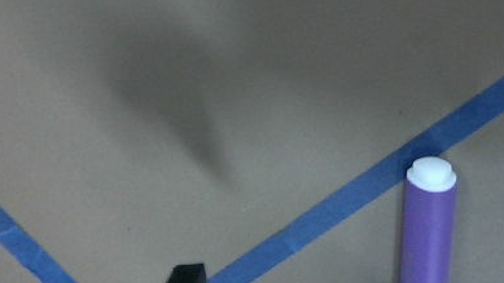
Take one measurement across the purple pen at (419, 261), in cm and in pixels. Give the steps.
Real size ≈ 1.5 cm
Opposite edges: (401, 260), (449, 265)
Size in pixels = √((449 − 401)² + (265 − 260)²) = 48 px
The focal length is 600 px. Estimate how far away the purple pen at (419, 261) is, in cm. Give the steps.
Depth = focal length × real size ÷ size in pixels = 600 × 1.5 ÷ 48 = 18.8 cm
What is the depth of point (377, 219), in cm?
19.7
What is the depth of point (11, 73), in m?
0.182
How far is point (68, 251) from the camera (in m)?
0.199
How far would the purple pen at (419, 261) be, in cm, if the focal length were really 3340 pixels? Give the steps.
Depth = focal length × real size ÷ size in pixels = 3340 × 1.5 ÷ 48 = 104.4 cm
